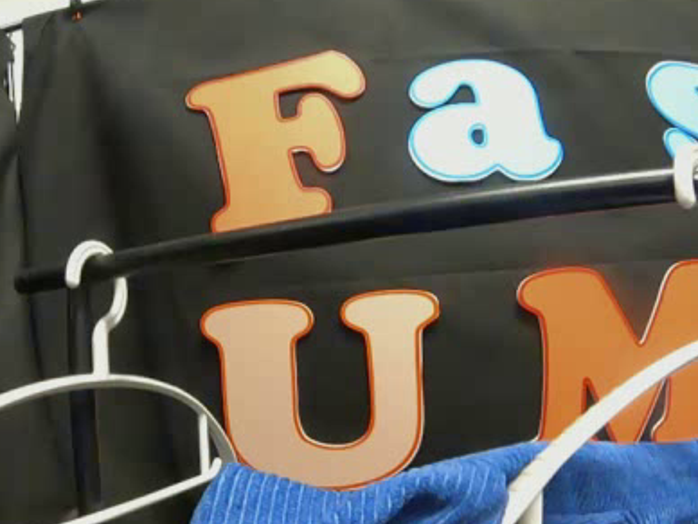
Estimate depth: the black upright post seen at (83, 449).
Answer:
About 11.6 inches
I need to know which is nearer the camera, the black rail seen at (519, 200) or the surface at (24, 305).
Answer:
The black rail seen at (519, 200)
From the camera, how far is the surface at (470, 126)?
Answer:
About 32.1 inches
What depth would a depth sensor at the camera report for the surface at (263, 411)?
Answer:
About 29.4 inches
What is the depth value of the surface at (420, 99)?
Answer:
About 32.6 inches
